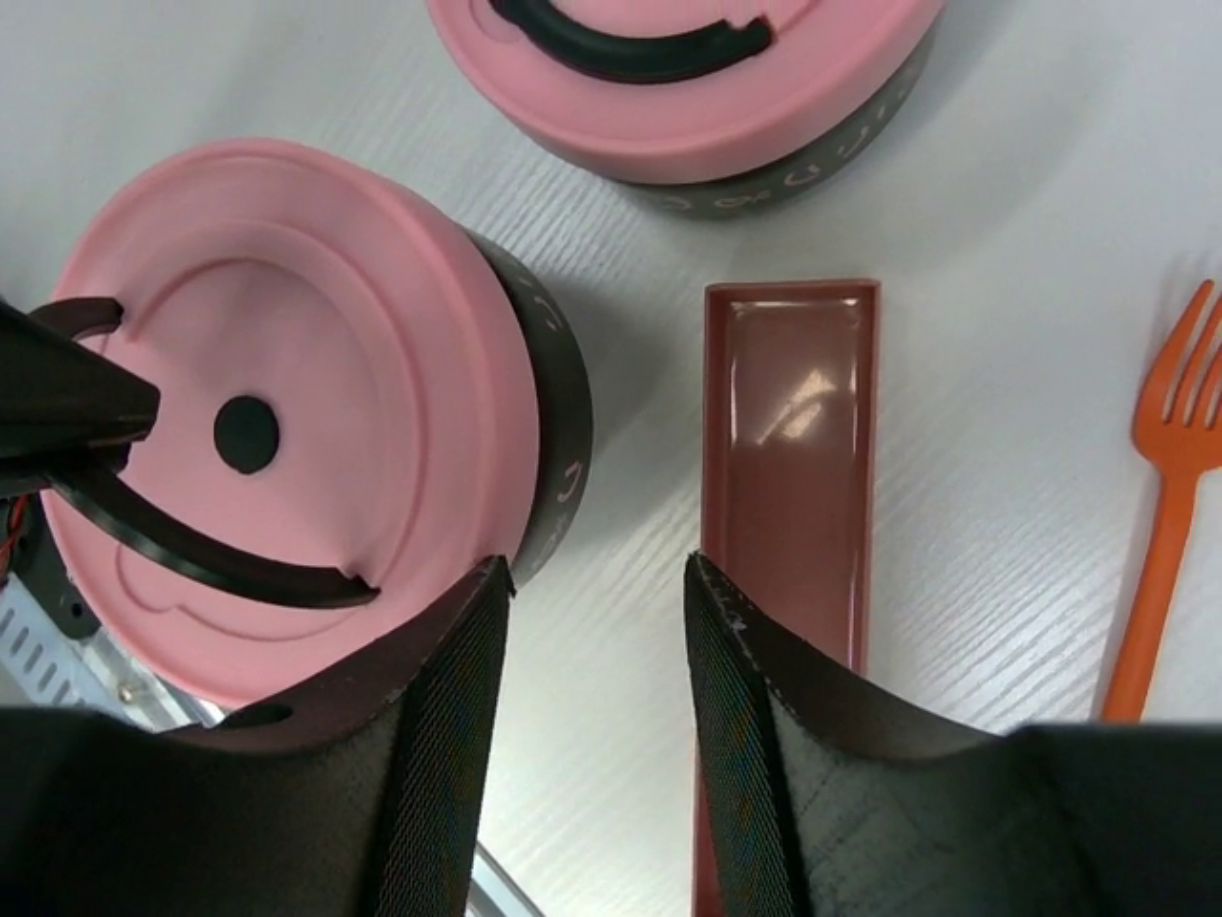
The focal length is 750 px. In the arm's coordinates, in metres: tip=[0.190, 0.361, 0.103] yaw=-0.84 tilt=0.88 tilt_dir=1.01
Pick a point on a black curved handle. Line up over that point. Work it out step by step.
Black curved handle: pixel (646, 62)
Where the gripper would land: (688, 519)
Error right in the image ≈ 0.007 m (measured in the arm's xy plane; from this camera angle, the point appears left of the landing spot)
Error up in the image ≈ 0.104 m
Image right, in the arm's axes = (cos(yaw), sin(yaw)) = (cos(-0.84), sin(-0.84)) = (0.667, -0.745)
Image up, in the arm's axes = (-sin(yaw), cos(yaw)) = (0.745, 0.667)
Move = error right × image right + error up × image up = 0.007 × (0.667, -0.745) + 0.104 × (0.745, 0.667) = (0.082, 0.064) m
New position = tip + move = (0.190, 0.361) + (0.082, 0.064) = (0.272, 0.425) m
Length of the move = √(0.082² + 0.064²) = 0.104 m
Lined up to begin with (within 0.02 m)? 0.104 ≥ 0.02, so no
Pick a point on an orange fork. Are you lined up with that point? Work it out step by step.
Orange fork: pixel (1177, 430)
Where the gripper would land: (688, 519)
Error right in the image ≈ 0.129 m
Error up in the image ≈ 0.028 m
Image right, in the arm's axes = (cos(yaw), sin(yaw)) = (cos(-0.84), sin(-0.84)) = (0.667, -0.745)
Image up, in the arm's axes = (-sin(yaw), cos(yaw)) = (0.745, 0.667)
Move = error right × image right + error up × image up = 0.129 × (0.667, -0.745) + 0.028 × (0.745, 0.667) = (0.107, -0.077) m
New position = tip + move = (0.190, 0.361) + (0.107, -0.077) = (0.297, 0.284) m
Length of the move = √(0.107² + (-0.077)²) = 0.132 m
Lined up (within 0.02 m)? 0.132 ≥ 0.02, so no
